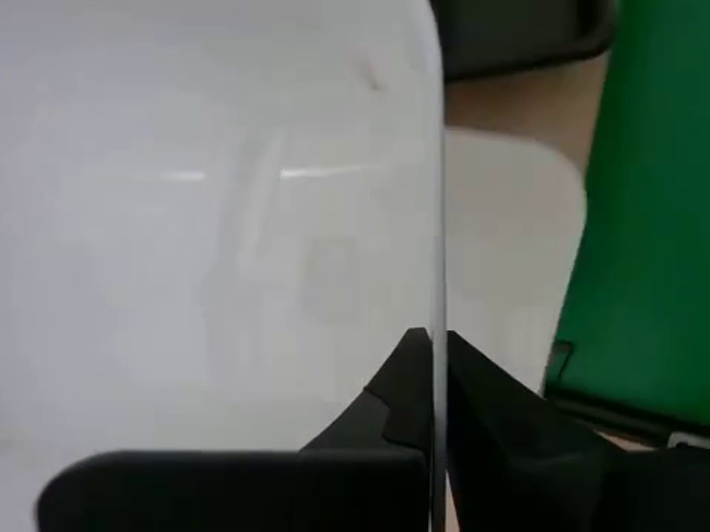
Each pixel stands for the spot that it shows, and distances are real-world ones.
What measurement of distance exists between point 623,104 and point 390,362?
1.117ft

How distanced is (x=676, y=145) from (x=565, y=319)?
150mm

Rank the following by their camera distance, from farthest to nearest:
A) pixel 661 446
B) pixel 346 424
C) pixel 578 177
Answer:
pixel 661 446, pixel 578 177, pixel 346 424

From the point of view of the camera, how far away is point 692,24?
306 millimetres

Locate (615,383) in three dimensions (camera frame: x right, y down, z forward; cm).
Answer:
(20.4, 9.2, 35.7)

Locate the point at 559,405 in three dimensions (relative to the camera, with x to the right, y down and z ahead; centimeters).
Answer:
(16.4, 11.2, 37.1)

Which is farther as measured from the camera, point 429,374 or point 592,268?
point 592,268

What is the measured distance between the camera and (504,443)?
59mm

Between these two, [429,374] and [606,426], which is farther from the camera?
[606,426]

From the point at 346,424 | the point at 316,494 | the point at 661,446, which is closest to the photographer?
the point at 316,494

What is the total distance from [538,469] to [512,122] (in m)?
0.218

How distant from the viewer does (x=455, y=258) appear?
0.258 metres

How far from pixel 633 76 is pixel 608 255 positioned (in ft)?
0.429

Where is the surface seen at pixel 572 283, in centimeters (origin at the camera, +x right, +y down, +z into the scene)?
(17.3, 1.4, 36.7)

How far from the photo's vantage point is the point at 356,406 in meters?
0.069

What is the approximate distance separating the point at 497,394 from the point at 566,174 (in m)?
0.192

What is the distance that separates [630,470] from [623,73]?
1.242ft

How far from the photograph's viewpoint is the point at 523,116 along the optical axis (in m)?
0.234

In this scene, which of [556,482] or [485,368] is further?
[485,368]

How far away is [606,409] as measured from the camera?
356 millimetres

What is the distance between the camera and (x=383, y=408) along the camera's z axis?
67 millimetres

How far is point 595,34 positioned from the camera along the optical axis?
6.85 inches

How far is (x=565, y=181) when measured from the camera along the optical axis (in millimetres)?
231
